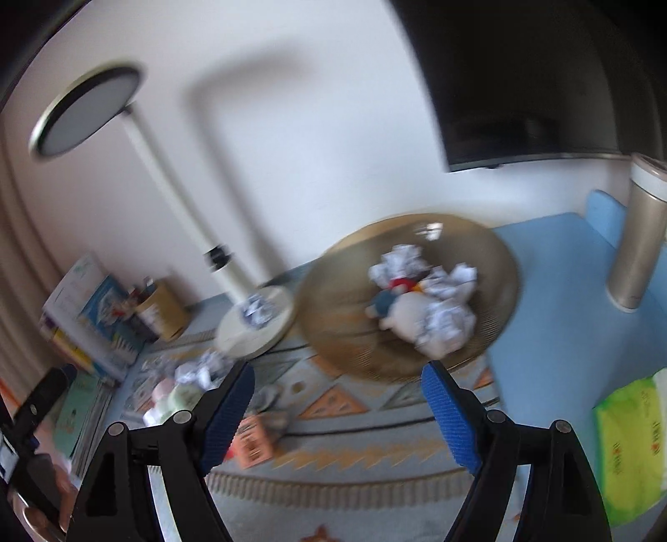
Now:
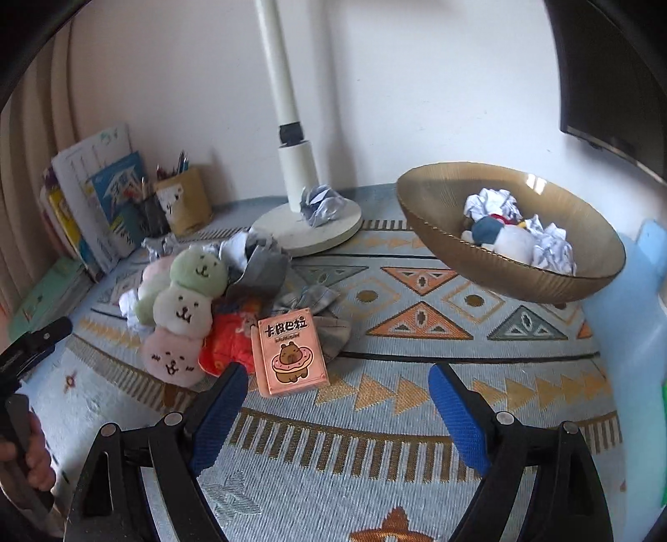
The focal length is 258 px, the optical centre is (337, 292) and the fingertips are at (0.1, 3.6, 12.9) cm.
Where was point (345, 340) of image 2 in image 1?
[284, 426]
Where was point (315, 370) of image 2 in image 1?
[267, 450]
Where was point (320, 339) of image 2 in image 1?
[268, 429]
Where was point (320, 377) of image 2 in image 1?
[270, 454]
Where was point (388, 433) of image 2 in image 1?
[314, 482]
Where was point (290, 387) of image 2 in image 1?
[253, 463]
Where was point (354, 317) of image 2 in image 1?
[290, 406]
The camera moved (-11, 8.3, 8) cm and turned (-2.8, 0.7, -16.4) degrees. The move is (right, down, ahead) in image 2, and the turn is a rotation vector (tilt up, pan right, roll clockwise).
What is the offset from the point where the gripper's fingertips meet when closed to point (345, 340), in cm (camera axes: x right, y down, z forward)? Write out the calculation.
Match in image 1: (284, 426)
Lens distortion: too large to triangulate
Depth by eye ≈ 19.1 cm
Right of the camera = (x - centre x) · depth / focal length = (345 - 337) · 19.1 / 258 = 0.6 cm
Down from the camera = (y - centre y) · depth / focal length = (340 - 292) · 19.1 / 258 = 3.6 cm
Offset = (right, down, depth) - fingertips = (0.6, 3.6, 19.1) - (0.1, 3.6, 12.9) = (0.5, 0.0, 6.2) cm
Between the fingers? no
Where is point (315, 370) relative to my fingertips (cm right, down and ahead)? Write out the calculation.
Match in image 1: (267, 450)
Lens distortion: too large to triangulate
Depth by eye ≈ 15.9 cm
Right of the camera ≈ -1.4 cm
Down from the camera ≈ 5.0 cm
Offset = (right, down, depth) - fingertips = (-1.4, 5.0, 15.9) - (0.1, 3.6, 12.9) = (-1.5, 1.4, 3.0) cm
Between the fingers? no
